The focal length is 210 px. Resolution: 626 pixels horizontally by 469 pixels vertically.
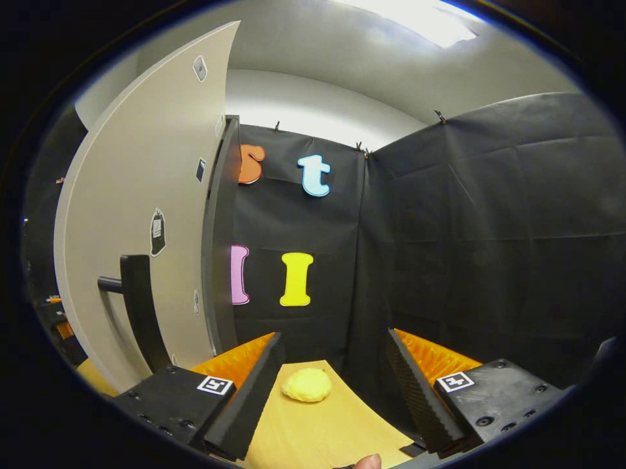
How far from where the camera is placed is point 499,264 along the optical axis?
412mm

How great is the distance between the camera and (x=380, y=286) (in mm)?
926

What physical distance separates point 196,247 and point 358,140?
51.07 inches

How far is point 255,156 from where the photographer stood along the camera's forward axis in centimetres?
94.3

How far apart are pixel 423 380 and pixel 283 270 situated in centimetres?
96.3

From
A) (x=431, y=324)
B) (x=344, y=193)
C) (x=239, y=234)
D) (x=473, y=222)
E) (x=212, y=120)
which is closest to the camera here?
(x=212, y=120)

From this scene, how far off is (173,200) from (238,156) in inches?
16.86

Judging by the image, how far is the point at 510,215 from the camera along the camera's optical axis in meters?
0.391

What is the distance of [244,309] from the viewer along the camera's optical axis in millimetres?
906

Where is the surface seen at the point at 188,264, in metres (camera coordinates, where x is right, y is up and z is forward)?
(-0.199, -0.051, 0.287)

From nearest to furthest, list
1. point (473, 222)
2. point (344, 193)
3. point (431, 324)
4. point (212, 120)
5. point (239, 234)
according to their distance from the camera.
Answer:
1. point (212, 120)
2. point (473, 222)
3. point (431, 324)
4. point (239, 234)
5. point (344, 193)

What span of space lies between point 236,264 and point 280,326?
424 millimetres

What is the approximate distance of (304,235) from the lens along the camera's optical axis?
3.424ft

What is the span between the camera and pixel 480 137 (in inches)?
18.18

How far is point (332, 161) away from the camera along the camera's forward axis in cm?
112.7

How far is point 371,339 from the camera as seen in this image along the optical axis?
0.925 m

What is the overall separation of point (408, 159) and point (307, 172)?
1.694 feet

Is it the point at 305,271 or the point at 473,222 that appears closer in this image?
the point at 473,222

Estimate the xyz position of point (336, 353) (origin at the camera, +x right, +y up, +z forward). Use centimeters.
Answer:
(12.2, -82.0, 106.9)

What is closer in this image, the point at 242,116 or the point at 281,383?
the point at 281,383

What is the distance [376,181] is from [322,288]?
71.9cm

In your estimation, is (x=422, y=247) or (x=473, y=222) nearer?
(x=473, y=222)

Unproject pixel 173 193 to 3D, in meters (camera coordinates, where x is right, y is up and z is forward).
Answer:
(-0.176, 0.059, 0.213)
